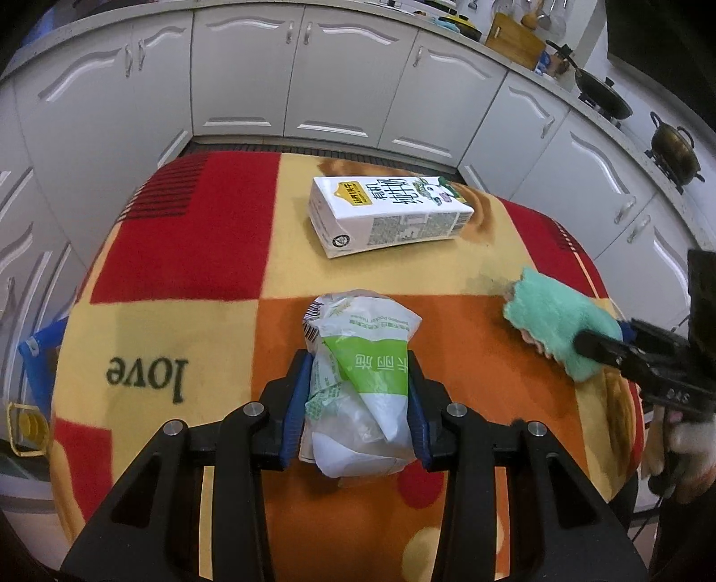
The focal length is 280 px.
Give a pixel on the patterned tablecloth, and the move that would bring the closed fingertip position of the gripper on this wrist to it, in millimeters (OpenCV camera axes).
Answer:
(179,251), offset (-120, -63, 31)

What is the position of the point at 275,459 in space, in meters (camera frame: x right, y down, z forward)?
(-0.022, 0.047, 0.064)

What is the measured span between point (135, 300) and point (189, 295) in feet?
0.132

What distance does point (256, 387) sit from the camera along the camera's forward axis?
131 millimetres

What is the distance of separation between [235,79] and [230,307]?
1.211 meters

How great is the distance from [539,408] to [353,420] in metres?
0.160

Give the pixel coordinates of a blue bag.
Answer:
(38,358)

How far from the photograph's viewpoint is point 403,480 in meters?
0.119

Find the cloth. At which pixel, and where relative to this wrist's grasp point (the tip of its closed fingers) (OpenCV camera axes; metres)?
[555, 318], offset (0.134, -0.018, 0.016)

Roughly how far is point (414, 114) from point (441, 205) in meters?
1.194

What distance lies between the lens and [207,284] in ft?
0.509

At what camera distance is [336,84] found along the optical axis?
0.926 m

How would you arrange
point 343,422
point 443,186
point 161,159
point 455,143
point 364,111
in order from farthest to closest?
point 455,143, point 364,111, point 161,159, point 443,186, point 343,422

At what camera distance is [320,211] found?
17.2 centimetres

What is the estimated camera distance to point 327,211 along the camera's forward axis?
6.41 inches

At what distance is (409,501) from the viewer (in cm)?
11.2

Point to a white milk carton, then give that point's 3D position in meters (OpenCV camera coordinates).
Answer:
(389, 215), at (0.023, -0.049, 0.169)

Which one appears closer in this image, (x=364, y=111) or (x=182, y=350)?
(x=182, y=350)

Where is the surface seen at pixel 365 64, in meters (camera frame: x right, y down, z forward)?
(0.046, -0.944, 0.850)

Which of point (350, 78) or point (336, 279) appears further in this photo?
point (350, 78)

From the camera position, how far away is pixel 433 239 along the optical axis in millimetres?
208
